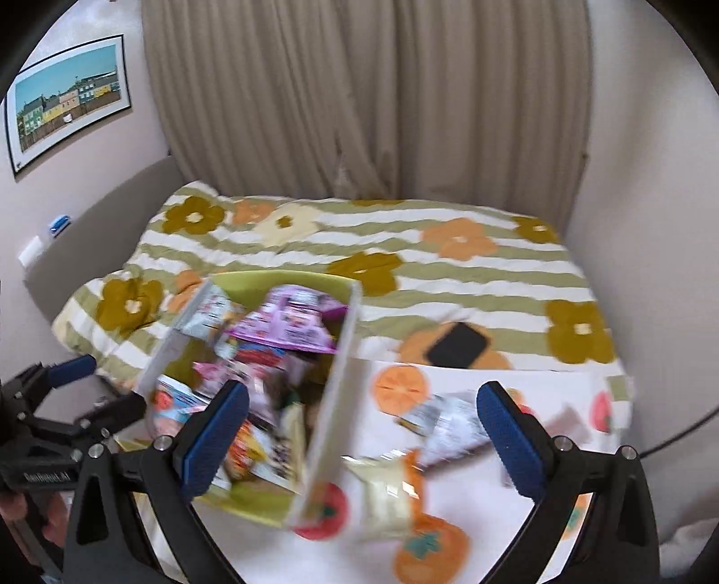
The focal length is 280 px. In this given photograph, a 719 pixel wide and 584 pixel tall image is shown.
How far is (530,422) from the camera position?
7.5cm

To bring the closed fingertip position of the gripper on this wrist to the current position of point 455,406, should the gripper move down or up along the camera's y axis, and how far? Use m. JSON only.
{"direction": "down", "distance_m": 0.074}

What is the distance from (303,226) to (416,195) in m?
0.585

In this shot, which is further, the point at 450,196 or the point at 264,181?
the point at 264,181

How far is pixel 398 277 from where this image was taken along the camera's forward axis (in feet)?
2.712

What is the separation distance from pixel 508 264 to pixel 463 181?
1.794 feet

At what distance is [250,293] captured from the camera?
40.7cm

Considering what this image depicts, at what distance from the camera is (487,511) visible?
0.795ft

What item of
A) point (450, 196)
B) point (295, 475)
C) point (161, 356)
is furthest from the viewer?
point (450, 196)

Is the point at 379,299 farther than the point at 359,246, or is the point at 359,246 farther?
the point at 359,246

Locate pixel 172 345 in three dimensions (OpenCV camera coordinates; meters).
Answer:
(-0.265, 0.056, 0.324)

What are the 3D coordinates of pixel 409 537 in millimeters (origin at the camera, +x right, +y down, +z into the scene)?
(53, 246, 213)

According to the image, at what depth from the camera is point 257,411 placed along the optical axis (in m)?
0.246

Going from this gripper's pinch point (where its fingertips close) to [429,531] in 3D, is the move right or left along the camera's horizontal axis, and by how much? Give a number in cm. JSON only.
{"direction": "right", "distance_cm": 7.6}

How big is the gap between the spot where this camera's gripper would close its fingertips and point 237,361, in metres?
0.198

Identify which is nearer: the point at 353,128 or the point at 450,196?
the point at 353,128

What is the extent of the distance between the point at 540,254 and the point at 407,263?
0.527 meters

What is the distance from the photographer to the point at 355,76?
86.6 cm

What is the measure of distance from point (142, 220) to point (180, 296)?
0.596 meters

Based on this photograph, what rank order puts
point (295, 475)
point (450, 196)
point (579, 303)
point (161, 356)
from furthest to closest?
point (450, 196), point (579, 303), point (161, 356), point (295, 475)

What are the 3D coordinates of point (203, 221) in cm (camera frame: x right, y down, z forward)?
(-68.9, -37.3, 104.0)

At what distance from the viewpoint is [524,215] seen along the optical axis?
3.898 ft

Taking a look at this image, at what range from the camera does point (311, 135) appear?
1081mm

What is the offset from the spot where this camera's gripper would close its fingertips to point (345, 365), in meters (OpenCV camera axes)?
(-0.016, 0.023, 0.145)

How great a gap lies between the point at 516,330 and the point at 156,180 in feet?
5.577

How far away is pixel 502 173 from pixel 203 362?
1.376 metres

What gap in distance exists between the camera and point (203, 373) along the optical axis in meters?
0.343
